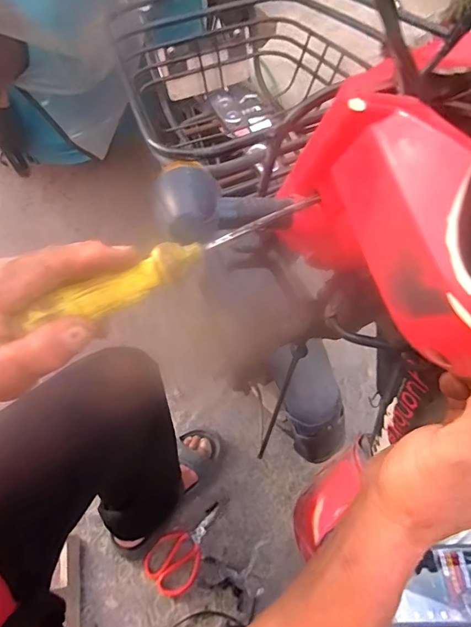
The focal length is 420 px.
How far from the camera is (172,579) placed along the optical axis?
806 mm

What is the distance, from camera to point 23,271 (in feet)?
0.749

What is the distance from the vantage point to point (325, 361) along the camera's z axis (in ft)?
1.689

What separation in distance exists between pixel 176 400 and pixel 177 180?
0.784m

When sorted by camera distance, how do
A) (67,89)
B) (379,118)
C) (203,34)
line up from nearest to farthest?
(379,118), (203,34), (67,89)

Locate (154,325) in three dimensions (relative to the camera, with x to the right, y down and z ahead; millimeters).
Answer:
(-207, 32, 1063)

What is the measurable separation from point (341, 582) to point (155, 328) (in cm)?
86.6

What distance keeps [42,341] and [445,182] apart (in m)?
0.211

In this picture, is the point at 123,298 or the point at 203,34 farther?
the point at 203,34

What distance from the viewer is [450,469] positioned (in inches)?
8.22

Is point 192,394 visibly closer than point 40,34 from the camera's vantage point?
No

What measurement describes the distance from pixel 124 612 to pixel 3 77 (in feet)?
3.272

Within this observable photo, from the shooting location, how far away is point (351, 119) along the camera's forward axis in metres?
0.202

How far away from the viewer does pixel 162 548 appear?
84.6 cm

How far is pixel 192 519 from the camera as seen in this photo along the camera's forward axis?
86.9 cm

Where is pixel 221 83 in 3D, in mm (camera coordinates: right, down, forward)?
(-18, -302, 548)

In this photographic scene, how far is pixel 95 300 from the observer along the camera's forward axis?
0.813ft

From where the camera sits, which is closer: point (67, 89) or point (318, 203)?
point (318, 203)

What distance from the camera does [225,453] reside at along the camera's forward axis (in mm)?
925

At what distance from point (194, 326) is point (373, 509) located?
83.3 cm

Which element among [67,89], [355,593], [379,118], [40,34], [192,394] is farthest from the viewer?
[192,394]

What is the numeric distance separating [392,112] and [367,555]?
23.2 centimetres

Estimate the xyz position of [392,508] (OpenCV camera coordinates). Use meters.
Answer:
(0.087, 0.108, 0.230)
